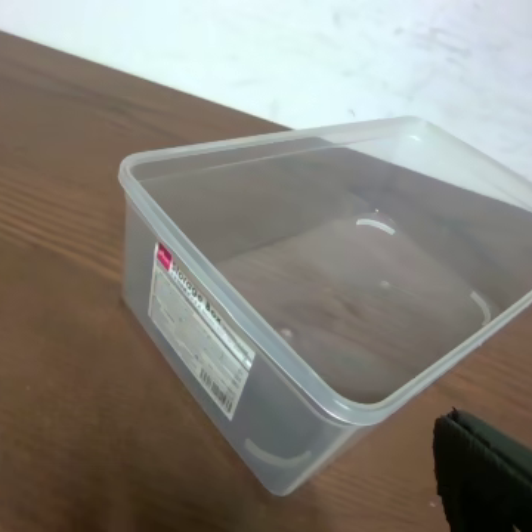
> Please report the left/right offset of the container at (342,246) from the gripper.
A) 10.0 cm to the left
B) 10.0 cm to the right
B
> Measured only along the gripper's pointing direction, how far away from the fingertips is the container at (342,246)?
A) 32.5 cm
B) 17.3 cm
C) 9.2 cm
A
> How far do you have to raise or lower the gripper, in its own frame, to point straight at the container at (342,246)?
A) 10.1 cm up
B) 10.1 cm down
B
